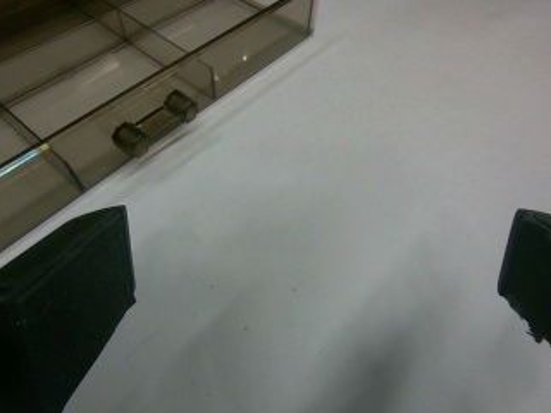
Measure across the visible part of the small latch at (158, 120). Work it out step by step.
True span ≈ 3.4 cm
Endpoints: (120, 147), (191, 99)
Span in the image = √((191 - 120)² + (147 - 99)²) = 86 px
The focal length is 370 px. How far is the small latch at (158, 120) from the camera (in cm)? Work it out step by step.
Depth = focal length × true span / span in the image = 370 × 3.4 / 86 = 14.6 cm
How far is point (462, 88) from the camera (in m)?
0.19
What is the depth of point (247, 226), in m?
0.14
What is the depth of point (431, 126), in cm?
17.4
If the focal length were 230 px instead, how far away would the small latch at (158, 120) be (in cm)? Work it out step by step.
Depth = focal length × true span / span in the image = 230 × 3.4 / 86 = 9.1 cm
